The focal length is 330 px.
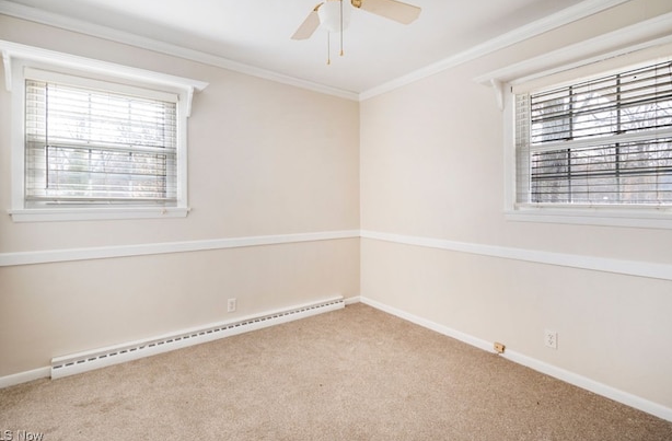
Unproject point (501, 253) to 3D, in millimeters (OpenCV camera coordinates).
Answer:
(1310, 259, 2652)

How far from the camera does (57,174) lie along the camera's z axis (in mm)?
2345

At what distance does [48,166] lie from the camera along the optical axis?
2.31 metres

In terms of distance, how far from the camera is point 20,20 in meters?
2.17

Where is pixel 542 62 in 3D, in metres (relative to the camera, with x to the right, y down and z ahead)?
(1.41, -1.08, 2.28)

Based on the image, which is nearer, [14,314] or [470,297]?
[14,314]

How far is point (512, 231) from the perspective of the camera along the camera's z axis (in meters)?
2.59

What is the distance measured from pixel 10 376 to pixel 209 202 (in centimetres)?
176

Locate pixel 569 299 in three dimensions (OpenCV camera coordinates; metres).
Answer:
(1.60, 0.54, 2.30)

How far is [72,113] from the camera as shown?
2.38 meters

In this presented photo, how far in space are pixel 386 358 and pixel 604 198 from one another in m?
1.88

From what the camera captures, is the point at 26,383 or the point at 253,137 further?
the point at 253,137

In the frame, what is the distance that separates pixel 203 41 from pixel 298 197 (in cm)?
162

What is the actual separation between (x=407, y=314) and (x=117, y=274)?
2.64 metres

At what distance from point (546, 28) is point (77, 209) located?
3.56m

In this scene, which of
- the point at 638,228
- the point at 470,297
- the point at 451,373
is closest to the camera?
the point at 638,228

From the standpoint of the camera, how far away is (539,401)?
209 cm

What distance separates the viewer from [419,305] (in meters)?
3.33

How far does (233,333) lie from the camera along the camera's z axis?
120 inches

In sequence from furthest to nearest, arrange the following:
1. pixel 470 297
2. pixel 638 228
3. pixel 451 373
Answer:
pixel 470 297, pixel 451 373, pixel 638 228

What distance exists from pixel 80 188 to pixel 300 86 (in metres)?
2.18

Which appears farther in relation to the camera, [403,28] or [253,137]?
[253,137]

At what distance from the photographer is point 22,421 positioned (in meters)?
1.86
